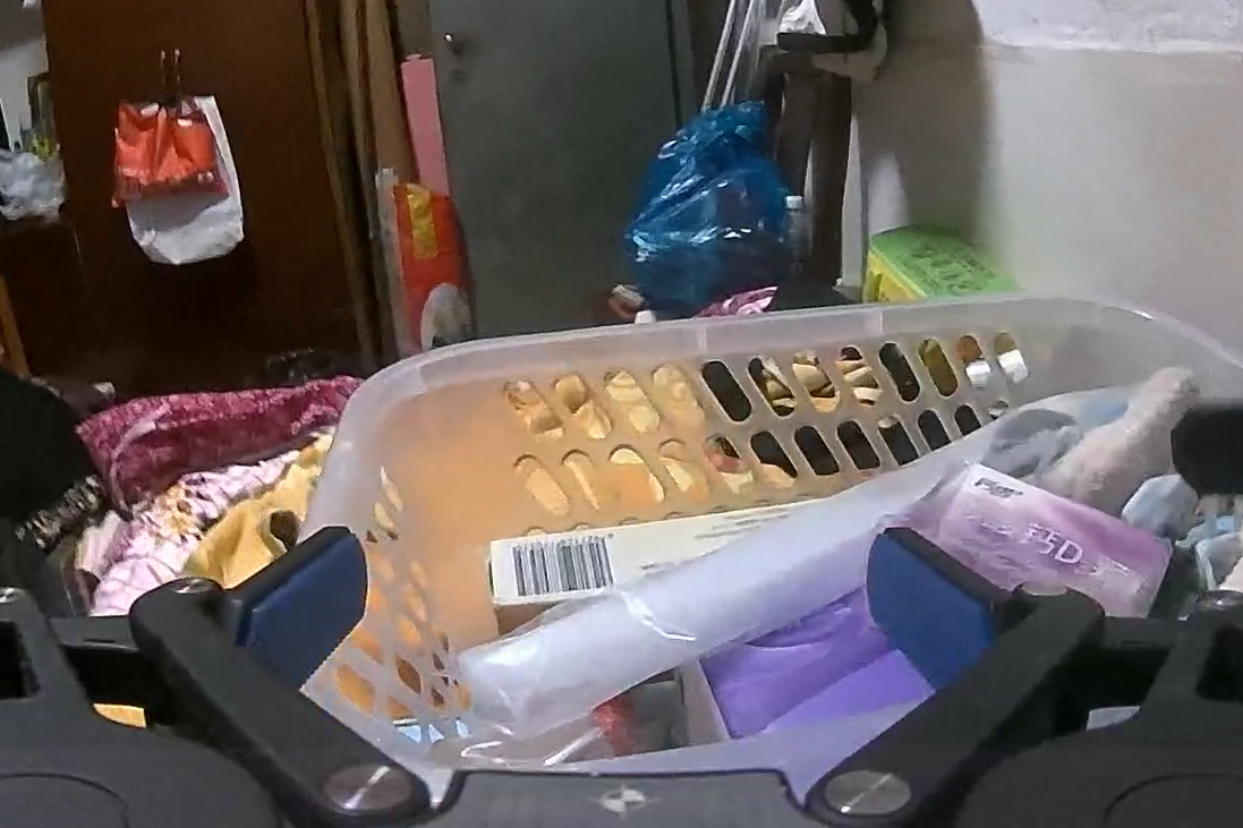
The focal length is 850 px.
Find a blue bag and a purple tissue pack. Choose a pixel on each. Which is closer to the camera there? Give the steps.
Blue bag: pixel (706, 235), depth ≈ 145.8 cm
Purple tissue pack: pixel (1002, 526), depth ≈ 18.5 cm
Comparison: 18.5 < 145.8
Closer: purple tissue pack
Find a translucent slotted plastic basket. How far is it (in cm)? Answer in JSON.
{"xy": [460, 450], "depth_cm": 26.7}
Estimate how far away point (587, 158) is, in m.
2.538
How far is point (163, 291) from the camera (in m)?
2.073
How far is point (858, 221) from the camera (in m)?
1.564
